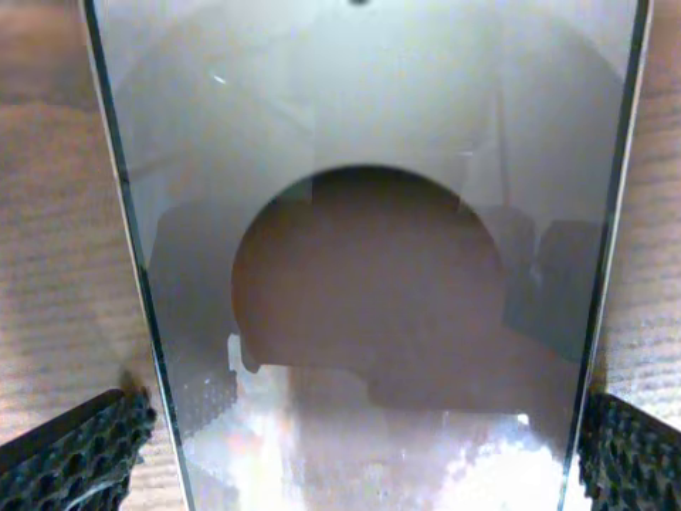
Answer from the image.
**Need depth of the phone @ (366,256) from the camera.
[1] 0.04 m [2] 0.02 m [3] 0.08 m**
3

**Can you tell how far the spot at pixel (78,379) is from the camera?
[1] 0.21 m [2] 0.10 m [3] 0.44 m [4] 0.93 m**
2

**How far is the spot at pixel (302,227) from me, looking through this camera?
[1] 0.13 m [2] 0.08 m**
2

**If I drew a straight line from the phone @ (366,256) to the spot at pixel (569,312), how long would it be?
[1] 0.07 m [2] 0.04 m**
2

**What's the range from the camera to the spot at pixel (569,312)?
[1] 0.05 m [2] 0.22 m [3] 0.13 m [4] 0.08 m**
4

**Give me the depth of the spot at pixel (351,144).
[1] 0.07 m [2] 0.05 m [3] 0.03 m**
1

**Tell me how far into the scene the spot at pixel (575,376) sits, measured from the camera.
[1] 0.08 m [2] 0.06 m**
1

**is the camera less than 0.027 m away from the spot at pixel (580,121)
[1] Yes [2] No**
2

